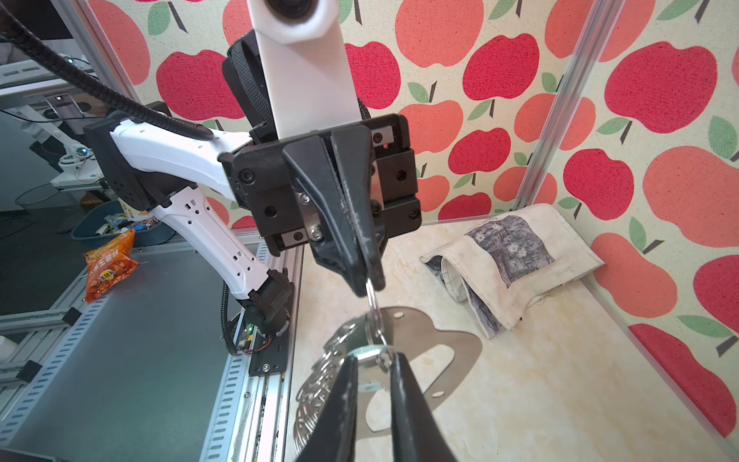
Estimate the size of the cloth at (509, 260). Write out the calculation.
Actual size ≈ 34.8 cm
Edges: (455, 300), (566, 221)
Size in the image = √((566 - 455)² + (300 - 221)²) = 136 px
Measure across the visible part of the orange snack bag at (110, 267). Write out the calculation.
Actual size ≈ 9.9 cm
Edges: (100, 247), (118, 281)
Size in the image = √((118 - 100)² + (281 - 247)²) = 38 px
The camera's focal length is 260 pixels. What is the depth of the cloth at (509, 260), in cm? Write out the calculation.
Distance = focal length × actual size / size in the image = 260 × 34.8 / 136 = 66.5 cm
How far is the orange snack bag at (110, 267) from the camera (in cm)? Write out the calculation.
Distance = focal length × actual size / size in the image = 260 × 9.9 / 38 = 67.7 cm
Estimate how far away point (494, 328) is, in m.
0.55
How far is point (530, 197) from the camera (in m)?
0.83
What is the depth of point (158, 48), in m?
0.51
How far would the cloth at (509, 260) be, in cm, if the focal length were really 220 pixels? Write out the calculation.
Distance = focal length × actual size / size in the image = 220 × 34.8 / 136 = 56.3 cm
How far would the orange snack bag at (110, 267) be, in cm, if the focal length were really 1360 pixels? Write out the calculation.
Distance = focal length × actual size / size in the image = 1360 × 9.9 / 38 = 354.3 cm
